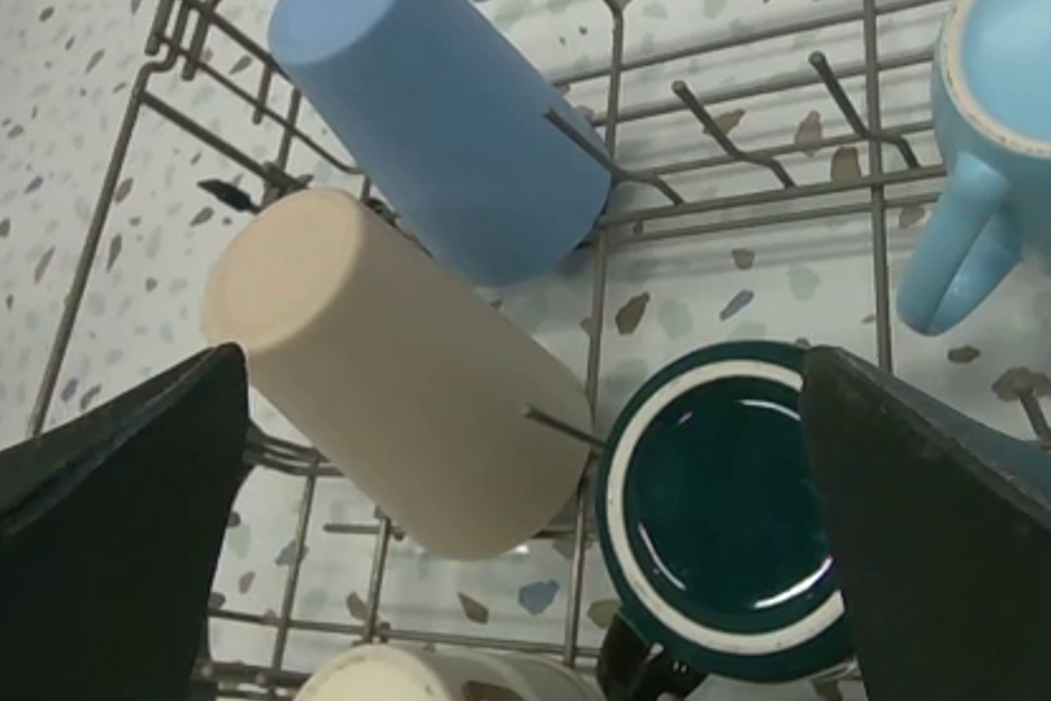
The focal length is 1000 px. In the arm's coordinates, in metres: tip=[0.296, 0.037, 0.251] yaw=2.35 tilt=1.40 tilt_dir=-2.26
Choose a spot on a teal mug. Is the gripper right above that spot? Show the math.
Teal mug: pixel (723, 570)
Spot straight below the gripper: (780, 527)
Offset right in the image: about -0.015 m
Offset up in the image: about -0.008 m
Image right, in the arm's axes = (cos(yaw), sin(yaw)) = (cos(2.35), sin(2.35)) = (-0.703, 0.711)
Image up, in the arm's axes = (-sin(yaw), cos(yaw)) = (-0.711, -0.703)
Move = offset right * image right + offset up * image up = -0.015 * (-0.703, 0.711) + (-0.008) * (-0.711, -0.703) = (0.016, -0.005) m
New position = tip + move = (0.296, 0.037) + (0.016, -0.005) = (0.312, 0.032) m
Length of the move = sqrt(0.016^2 + (-0.005)^2) = 0.017 m
Lined up (within 0.02 m)? 0.017 < 0.02, so yes
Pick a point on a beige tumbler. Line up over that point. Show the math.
Beige tumbler: pixel (406, 380)
Spot straight below the gripper: (780, 527)
Offset right in the image: about -0.104 m
Offset up in the image: about 0.053 m
Image right, in the arm's axes = (cos(yaw), sin(yaw)) = (cos(2.35), sin(2.35)) = (-0.703, 0.711)
Image up, in the arm's axes = (-sin(yaw), cos(yaw)) = (-0.711, -0.703)
Move = offset right * image right + offset up * image up = -0.104 * (-0.703, 0.711) + 0.053 * (-0.711, -0.703) = (0.035, -0.111) m
New position = tip + move = (0.296, 0.037) + (0.035, -0.111) = (0.331, -0.074) m
Length of the move = sqrt(0.035^2 + (-0.111)^2) = 0.116 m
Lined up before the move (within 0.02 m)? 0.116 >= 0.02, so no
